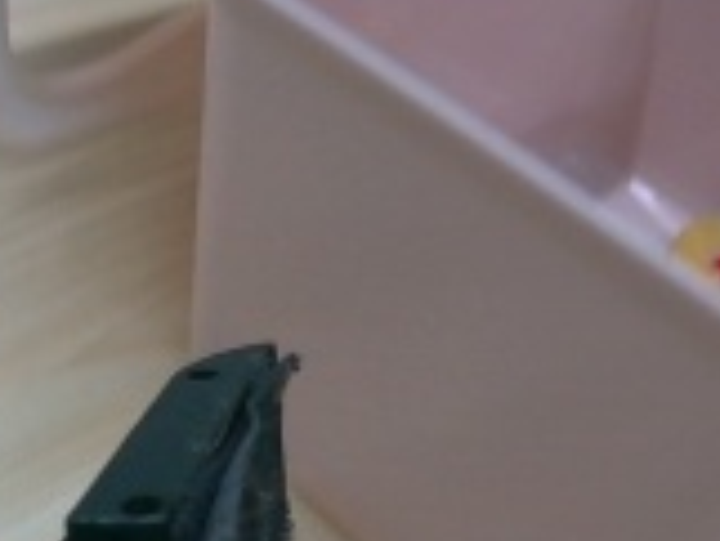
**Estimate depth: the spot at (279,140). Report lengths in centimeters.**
20.1 cm

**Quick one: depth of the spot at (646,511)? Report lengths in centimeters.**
17.2 cm

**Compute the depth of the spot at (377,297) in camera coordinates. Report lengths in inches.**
7.9 in

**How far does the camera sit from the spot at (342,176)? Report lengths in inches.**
7.6 in

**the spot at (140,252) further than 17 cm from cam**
yes

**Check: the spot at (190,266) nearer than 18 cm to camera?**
no

